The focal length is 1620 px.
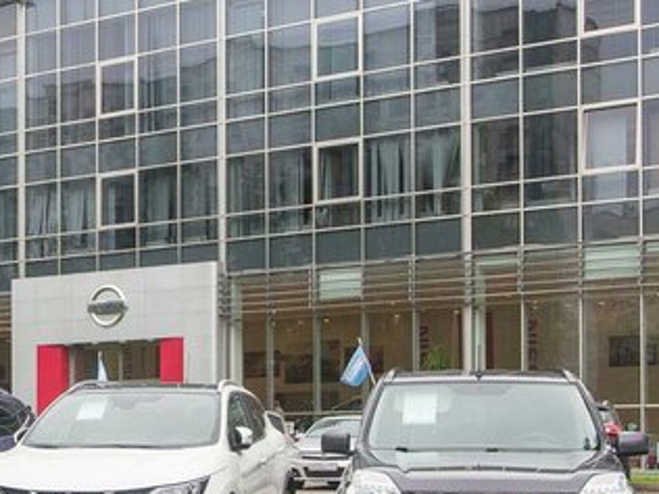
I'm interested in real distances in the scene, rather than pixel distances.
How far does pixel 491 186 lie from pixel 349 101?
394 cm

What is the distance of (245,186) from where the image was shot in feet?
123

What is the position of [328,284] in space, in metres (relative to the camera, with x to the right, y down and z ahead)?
(-0.05, 0.82, 36.29)

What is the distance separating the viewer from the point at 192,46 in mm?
38208

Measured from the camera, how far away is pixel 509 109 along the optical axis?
33.9 m

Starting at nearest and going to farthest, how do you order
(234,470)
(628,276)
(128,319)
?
(234,470), (628,276), (128,319)

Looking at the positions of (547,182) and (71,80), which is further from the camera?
(71,80)

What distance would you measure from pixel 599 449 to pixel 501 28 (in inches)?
968

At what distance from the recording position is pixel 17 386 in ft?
133

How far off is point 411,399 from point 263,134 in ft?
86.8

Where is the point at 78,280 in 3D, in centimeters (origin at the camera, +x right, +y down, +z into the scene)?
(-622, 83, 3972)

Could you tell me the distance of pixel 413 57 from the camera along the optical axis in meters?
35.3

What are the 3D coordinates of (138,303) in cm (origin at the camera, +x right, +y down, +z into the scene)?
(-459, 135, 3871)

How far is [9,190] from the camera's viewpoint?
4137 cm

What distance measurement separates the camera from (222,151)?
37.7m

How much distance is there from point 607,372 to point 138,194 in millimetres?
12171

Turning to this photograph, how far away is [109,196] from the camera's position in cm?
3951

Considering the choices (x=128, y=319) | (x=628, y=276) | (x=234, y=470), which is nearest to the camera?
(x=234, y=470)

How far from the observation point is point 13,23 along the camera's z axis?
41427 mm

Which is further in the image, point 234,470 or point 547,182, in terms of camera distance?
point 547,182

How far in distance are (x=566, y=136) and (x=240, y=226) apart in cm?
821

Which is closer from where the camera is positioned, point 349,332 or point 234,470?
point 234,470

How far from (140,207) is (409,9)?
8413mm
